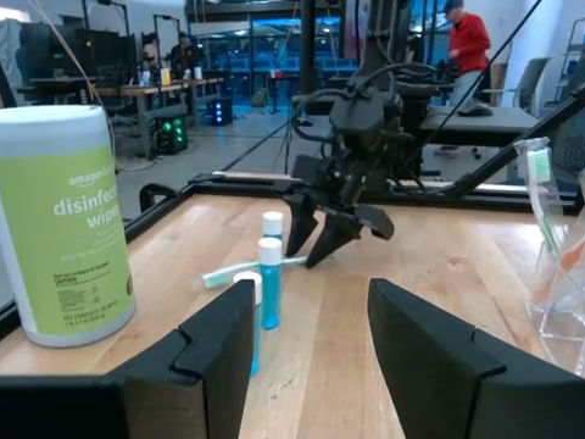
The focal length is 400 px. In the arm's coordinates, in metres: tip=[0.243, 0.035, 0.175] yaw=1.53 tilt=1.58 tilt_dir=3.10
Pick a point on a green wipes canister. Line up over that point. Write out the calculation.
Green wipes canister: pixel (42, 145)
Going straight down, the gripper lands: below the image
Gap right in the image ≈ -0.195 m
Gap up in the image ≈ 0.216 m
Image right, in the arm's axes = (cos(yaw), sin(yaw)) = (cos(1.53), sin(1.53)) = (0.041, 0.999)
Image up, in the arm's axes = (-sin(yaw), cos(yaw)) = (-0.999, 0.041)
Move = gap right · image right + gap up · image up = -0.195 · (0.041, 0.999) + 0.216 · (-0.999, 0.041) = (-0.224, -0.186) m
Goal = tip + move = (0.243, 0.035) + (-0.224, -0.186) = (0.019, -0.151) m
Distance to move = √((-0.224)² + (-0.186)²) = 0.291 m
Lined up to begin with (within 0.02 m)? 0.291 ≥ 0.02, so no
